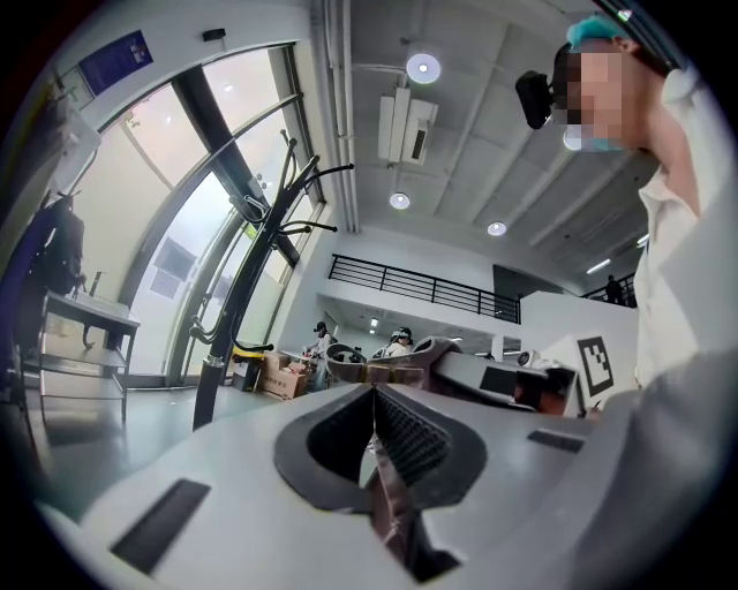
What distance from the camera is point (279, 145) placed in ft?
6.616

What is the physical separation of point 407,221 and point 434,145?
8.096 ft

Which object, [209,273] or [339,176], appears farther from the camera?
[339,176]

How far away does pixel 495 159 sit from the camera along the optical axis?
10.309 feet

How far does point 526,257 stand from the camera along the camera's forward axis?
5.166 metres

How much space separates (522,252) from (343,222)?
6558 millimetres

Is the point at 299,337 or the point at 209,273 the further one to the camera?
the point at 299,337

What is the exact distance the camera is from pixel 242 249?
2.032m

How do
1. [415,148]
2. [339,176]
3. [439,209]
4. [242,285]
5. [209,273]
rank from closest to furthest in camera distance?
[242,285] < [209,273] < [415,148] < [339,176] < [439,209]

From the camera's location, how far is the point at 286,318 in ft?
10.357

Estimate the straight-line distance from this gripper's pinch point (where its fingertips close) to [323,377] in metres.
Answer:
3.634

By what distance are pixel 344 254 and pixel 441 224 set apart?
344.1 centimetres

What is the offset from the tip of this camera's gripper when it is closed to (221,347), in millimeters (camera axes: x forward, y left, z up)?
(225, 365, -68)

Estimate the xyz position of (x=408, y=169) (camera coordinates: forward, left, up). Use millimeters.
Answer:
(4124, -1040, 3502)

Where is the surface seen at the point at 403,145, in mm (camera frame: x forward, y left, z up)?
(2893, -659, 3116)

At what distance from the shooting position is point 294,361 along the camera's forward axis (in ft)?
10.061

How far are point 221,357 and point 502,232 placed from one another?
224.31 inches

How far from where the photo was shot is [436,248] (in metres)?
5.211

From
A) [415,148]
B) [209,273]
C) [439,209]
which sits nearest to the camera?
[209,273]

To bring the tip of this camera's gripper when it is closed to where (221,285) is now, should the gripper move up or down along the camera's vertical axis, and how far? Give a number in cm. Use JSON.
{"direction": "up", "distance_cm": 20.3}

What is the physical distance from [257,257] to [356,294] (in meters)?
4.061

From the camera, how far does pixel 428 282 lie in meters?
4.802

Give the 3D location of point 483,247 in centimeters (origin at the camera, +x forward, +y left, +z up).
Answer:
(525.7, -386.2, 171.0)

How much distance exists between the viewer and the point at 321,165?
3098 millimetres

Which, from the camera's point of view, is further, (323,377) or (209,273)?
(323,377)

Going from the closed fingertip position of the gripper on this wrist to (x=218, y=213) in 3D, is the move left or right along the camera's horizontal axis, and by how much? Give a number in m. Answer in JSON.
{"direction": "left", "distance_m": 1.739}

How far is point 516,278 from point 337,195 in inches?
247.93
